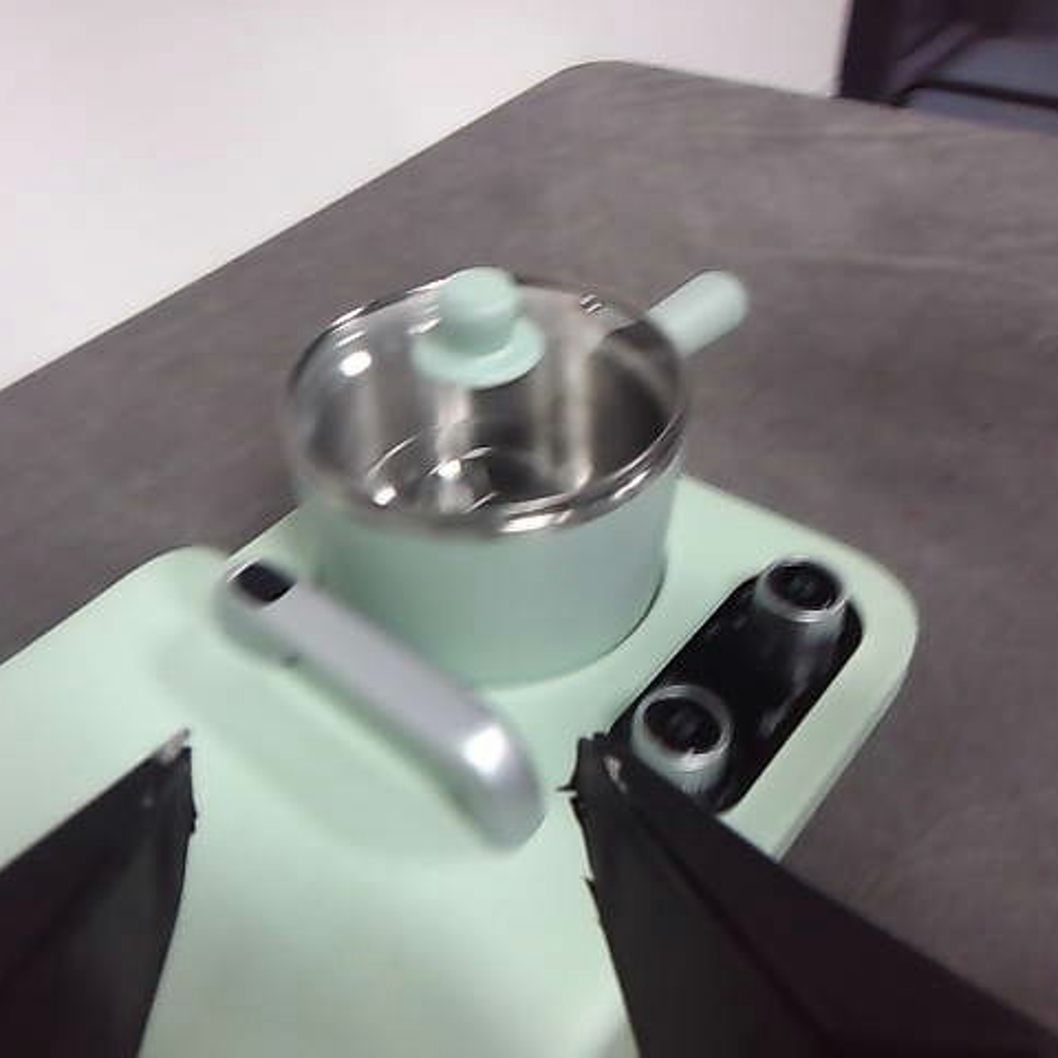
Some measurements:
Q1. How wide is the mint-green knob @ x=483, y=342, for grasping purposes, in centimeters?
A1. 4.1 cm

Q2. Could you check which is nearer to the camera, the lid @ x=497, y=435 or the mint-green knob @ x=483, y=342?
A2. the mint-green knob

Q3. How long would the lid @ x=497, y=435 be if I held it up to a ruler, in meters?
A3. 0.156 m

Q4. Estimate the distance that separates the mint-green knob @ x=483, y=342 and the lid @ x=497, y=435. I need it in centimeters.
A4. 8.7 cm

